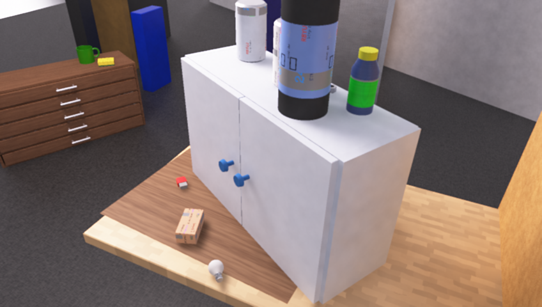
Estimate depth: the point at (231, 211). Approximately 92.2cm
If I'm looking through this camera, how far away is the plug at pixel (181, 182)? Approximately 100.5cm
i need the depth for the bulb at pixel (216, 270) Approximately 76.0cm
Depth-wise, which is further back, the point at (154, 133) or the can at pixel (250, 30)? The point at (154, 133)
